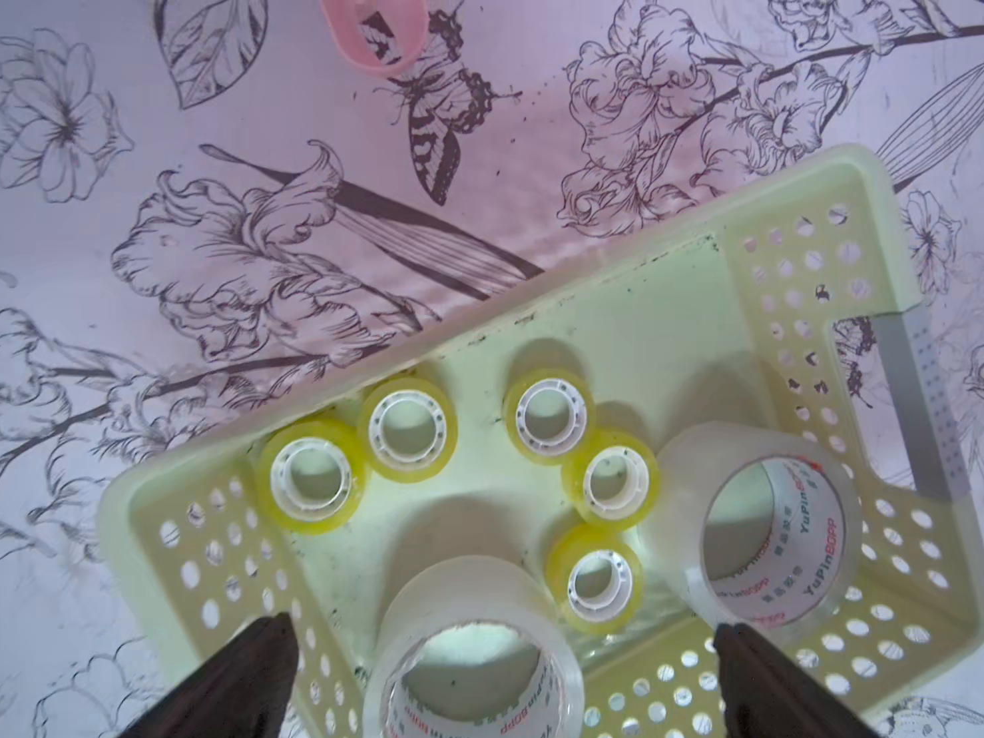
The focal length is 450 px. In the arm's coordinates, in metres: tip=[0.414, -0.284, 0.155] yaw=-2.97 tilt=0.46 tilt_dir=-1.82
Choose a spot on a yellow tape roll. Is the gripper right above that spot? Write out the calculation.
Yellow tape roll: at (408, 461)
Spot straight below the gripper: (452, 482)
Gap right in the picture: about -0.021 m
Gap up in the picture: about 0.014 m
Picture right, in the arm's axes = (cos(yaw), sin(yaw)) = (cos(-2.97), sin(-2.97)) = (-0.985, -0.171)
Picture up, in the arm's axes = (-sin(yaw), cos(yaw)) = (0.171, -0.985)
Move = gap right * picture right + gap up * picture up = -0.021 * (-0.985, -0.171) + 0.014 * (0.171, -0.985) = (0.023, -0.010) m
Goal = tip + move = (0.414, -0.284) + (0.023, -0.010) = (0.437, -0.294) m
Distance to move = sqrt(0.023^2 + (-0.010)^2) = 0.025 m
Lined up (within 0.02 m)? 0.025 >= 0.02, so no
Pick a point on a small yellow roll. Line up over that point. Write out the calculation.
Small yellow roll: at (590, 547)
Spot straight below the gripper: (452, 482)
Gap right in the picture: about 0.069 m
Gap up in the picture: about -0.031 m
Picture right, in the arm's axes = (cos(yaw), sin(yaw)) = (cos(-2.97), sin(-2.97)) = (-0.985, -0.171)
Picture up, in the arm's axes = (-sin(yaw), cos(yaw)) = (0.171, -0.985)
Move = gap right * picture right + gap up * picture up = 0.069 * (-0.985, -0.171) + (-0.031) * (0.171, -0.985) = (-0.073, 0.019) m
Goal = tip + move = (0.414, -0.284) + (-0.073, 0.019) = (0.341, -0.265) m
Distance to move = sqrt((-0.073)^2 + 0.019^2) = 0.075 m
Lined up already (within 0.02 m)? 0.075 >= 0.02, so no
